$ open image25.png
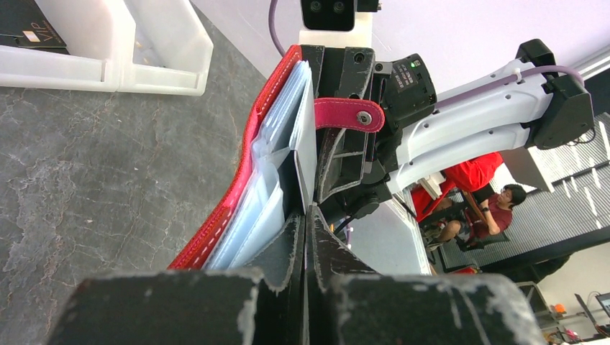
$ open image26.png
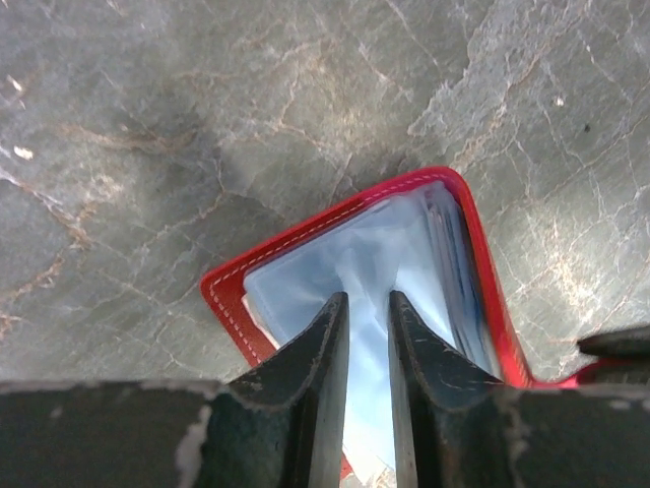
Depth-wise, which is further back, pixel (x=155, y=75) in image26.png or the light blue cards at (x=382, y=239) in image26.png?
the light blue cards at (x=382, y=239) in image26.png
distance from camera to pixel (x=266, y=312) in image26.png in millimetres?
148 millimeters
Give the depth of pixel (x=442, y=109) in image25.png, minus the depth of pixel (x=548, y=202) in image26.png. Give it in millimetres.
199 millimeters
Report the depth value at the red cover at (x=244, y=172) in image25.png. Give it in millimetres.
109 millimeters
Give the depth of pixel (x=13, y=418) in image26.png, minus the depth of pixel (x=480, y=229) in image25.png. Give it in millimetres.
-3292 millimeters
